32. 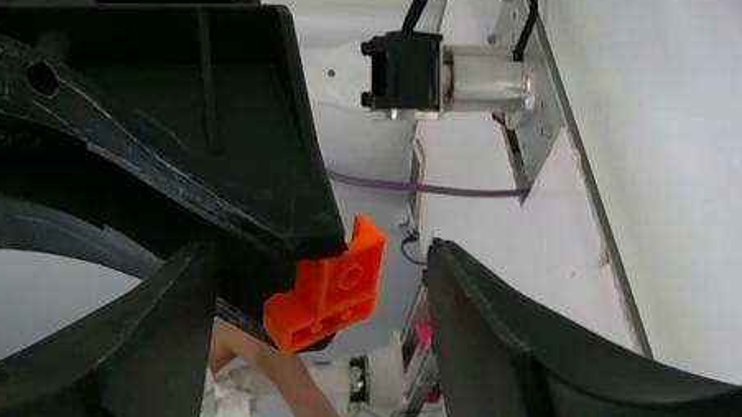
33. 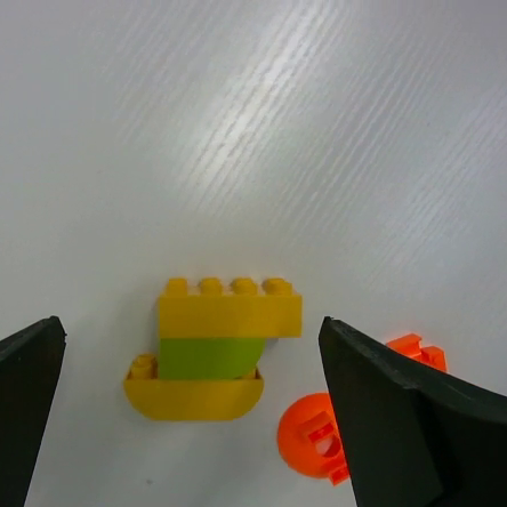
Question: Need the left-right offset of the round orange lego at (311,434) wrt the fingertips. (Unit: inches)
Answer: right 2.2 inches

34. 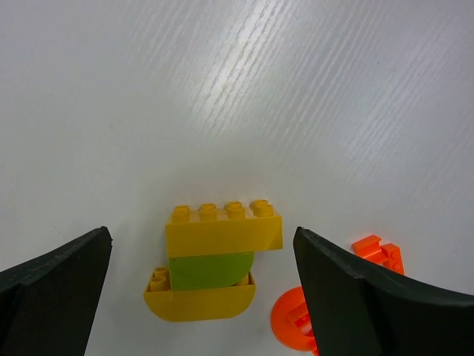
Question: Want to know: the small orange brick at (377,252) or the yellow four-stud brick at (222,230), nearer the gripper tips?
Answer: the yellow four-stud brick

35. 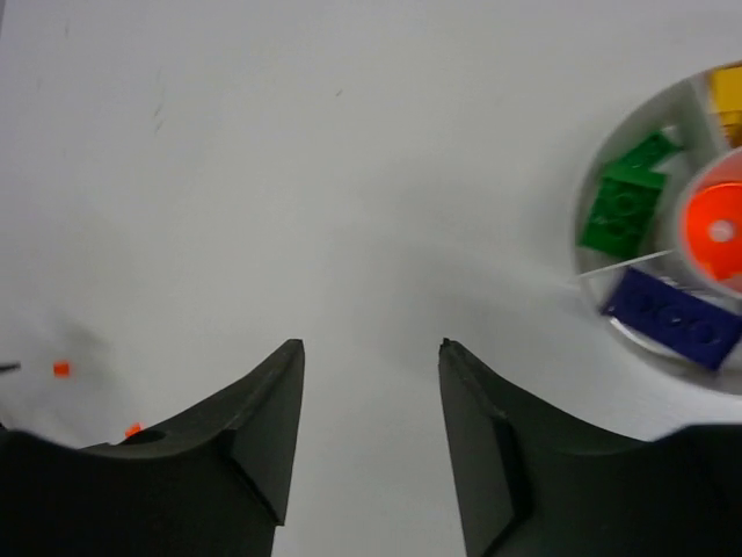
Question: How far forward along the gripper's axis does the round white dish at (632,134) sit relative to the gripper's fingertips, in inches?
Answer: about 5.1 inches

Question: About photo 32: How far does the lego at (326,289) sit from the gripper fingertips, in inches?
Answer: about 0.7 inches

